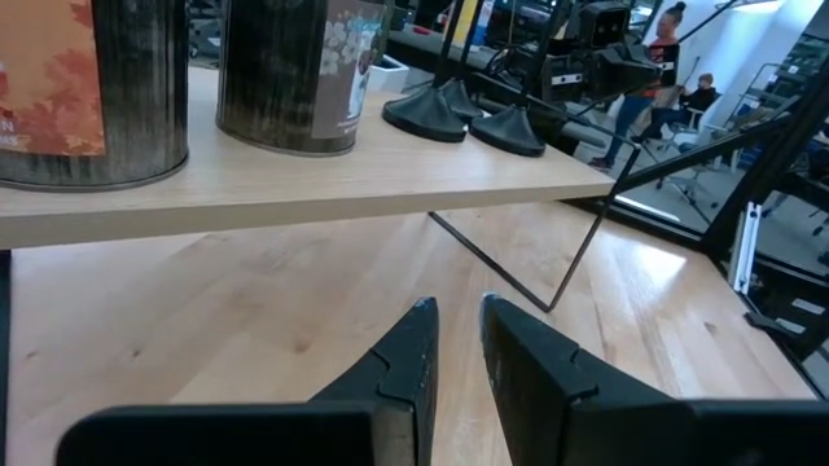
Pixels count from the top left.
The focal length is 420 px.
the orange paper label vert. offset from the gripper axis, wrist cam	up 0.05 m
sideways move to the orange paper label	left 0.12 m
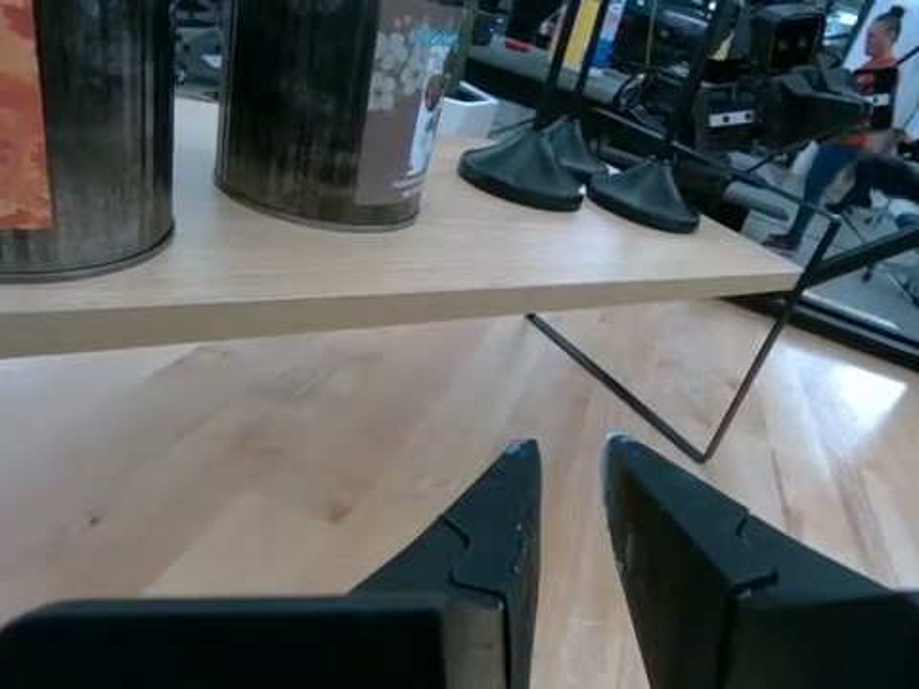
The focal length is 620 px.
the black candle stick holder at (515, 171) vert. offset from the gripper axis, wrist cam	up 0.03 m
